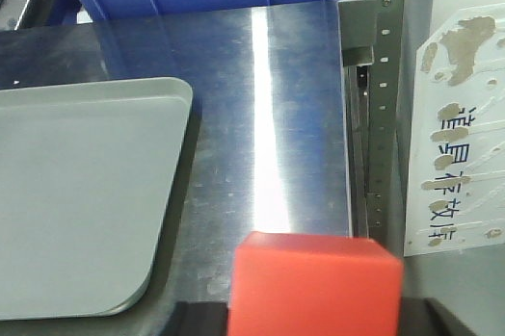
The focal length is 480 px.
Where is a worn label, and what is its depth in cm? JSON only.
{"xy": [488, 133], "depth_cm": 92.6}
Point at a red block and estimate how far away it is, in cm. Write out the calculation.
Location: (313, 321)
Endpoints: (227, 319), (396, 334)
Apparent size = sqrt((396 - 227)^2 + (334 - 319)^2) = 170 px
Physical size: about 3.3 cm
Depth = focal length * physical size / apparent size = 480 * 3.3 / 170 = 9.3 cm
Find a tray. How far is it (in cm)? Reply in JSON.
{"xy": [83, 191], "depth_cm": 38.4}
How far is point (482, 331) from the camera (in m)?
1.071
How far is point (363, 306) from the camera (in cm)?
9.4
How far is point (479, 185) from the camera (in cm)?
103.1
